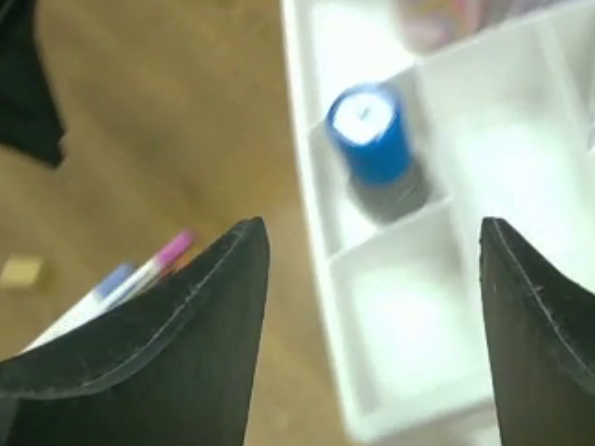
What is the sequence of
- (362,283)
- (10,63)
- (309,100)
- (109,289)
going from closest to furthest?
(362,283), (309,100), (10,63), (109,289)

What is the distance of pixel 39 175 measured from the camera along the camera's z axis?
0.664 metres

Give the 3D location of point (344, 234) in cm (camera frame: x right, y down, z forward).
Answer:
(2.0, 0.4, 30.1)

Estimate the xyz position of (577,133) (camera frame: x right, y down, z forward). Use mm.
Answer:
(97, -31, 239)

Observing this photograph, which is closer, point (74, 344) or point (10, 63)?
point (74, 344)

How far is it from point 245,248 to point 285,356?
15.69 inches

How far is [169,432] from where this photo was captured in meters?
0.092

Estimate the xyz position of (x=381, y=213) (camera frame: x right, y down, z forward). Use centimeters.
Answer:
(3.4, -0.4, 29.4)

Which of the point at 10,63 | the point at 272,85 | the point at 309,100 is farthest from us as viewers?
the point at 272,85

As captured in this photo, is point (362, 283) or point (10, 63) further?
point (10, 63)

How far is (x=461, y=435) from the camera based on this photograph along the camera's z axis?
0.279 meters

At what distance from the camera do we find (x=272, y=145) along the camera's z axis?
0.595m

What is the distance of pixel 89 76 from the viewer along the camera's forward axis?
0.695 m

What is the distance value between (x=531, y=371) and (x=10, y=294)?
1.939 feet

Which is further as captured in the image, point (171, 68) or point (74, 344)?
point (171, 68)

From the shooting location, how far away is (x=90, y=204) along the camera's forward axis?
24.85 inches

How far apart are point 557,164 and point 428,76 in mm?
66

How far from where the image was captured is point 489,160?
0.300 metres

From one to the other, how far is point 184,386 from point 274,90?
53.6cm

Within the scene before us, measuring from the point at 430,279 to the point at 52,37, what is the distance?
571 mm

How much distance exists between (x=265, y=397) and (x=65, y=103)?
34.6 cm

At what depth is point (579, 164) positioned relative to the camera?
0.258m

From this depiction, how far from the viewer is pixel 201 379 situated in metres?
0.104
